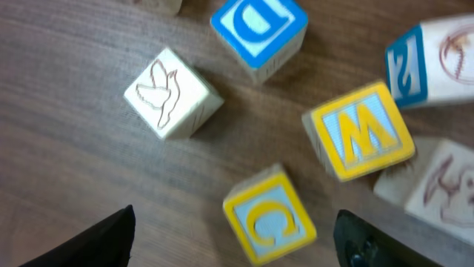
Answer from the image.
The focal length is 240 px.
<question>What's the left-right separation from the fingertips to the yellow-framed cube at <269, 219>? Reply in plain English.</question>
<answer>The horizontal offset in the image from the tool tip to the yellow-framed cube at <269, 219> is 0.6 inches to the right.</answer>
